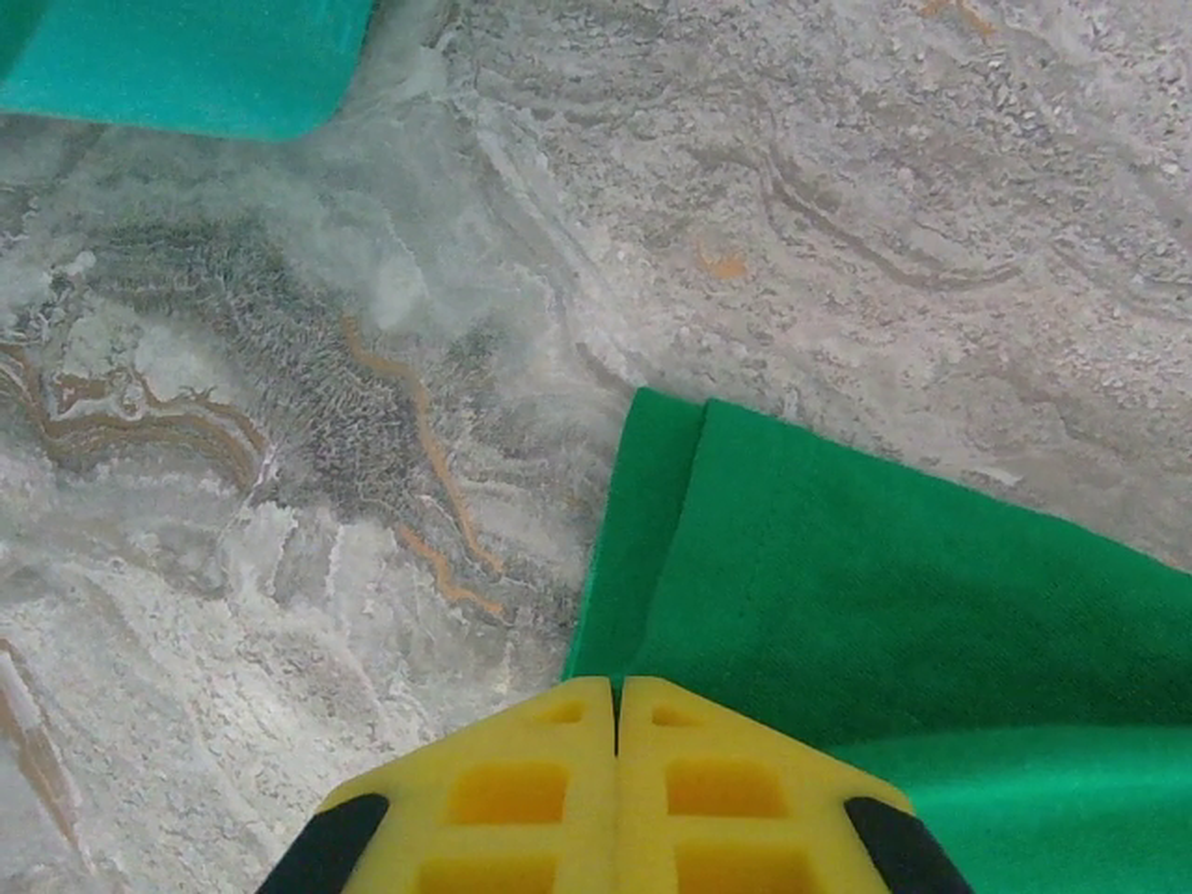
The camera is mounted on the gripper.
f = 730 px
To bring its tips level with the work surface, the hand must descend 2.3 inches.
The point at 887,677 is 0.6 inches above the work surface.
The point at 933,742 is 0.7 inches above the work surface.
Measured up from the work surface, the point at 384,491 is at 0.0 inches.
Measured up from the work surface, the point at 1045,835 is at 0.8 inches.
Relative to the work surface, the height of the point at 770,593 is 0.6 inches.
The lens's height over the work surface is 5.8 inches.
